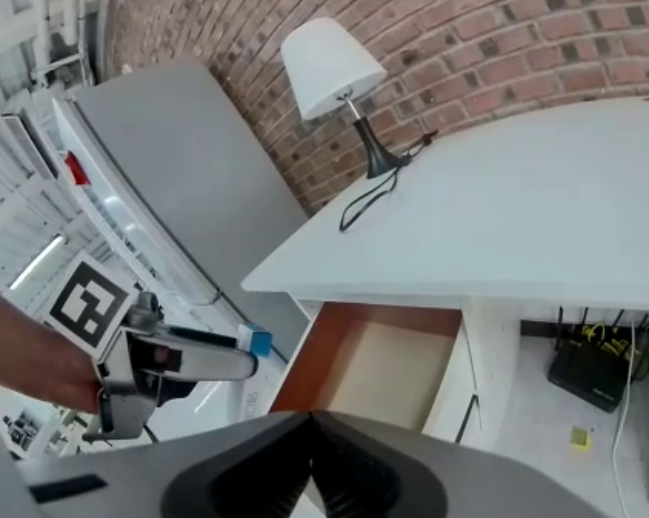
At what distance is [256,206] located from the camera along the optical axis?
0.862m

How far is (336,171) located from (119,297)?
2.807ft

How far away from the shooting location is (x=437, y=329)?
1.197ft

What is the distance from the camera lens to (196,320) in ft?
3.676

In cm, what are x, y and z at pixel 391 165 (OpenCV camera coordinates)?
(15.6, -22.3, 53.7)

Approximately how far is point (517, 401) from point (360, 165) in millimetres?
952

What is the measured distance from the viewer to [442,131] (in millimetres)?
596

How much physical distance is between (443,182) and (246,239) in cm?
68.1

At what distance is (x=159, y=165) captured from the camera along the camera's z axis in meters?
0.638

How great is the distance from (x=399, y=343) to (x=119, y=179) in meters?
0.854

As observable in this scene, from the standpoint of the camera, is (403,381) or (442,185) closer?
(442,185)

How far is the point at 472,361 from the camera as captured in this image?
25.4cm

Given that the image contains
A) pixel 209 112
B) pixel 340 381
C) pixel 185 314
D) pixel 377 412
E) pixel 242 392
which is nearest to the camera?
pixel 242 392

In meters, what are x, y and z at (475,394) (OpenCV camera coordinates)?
(0.244, 0.203, 0.291)

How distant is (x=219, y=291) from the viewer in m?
0.721

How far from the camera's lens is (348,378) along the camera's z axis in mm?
427

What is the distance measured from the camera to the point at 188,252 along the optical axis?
0.672 metres

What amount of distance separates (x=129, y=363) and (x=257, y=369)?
4.19 inches

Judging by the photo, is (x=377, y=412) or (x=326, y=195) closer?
(x=377, y=412)

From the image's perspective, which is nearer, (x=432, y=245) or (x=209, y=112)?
(x=432, y=245)

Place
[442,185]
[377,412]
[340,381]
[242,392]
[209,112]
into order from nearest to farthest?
[242,392] < [442,185] < [377,412] < [340,381] < [209,112]

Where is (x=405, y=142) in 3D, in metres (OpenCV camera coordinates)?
(0.242, -0.360, 0.677)

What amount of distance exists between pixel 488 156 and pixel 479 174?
7.9cm
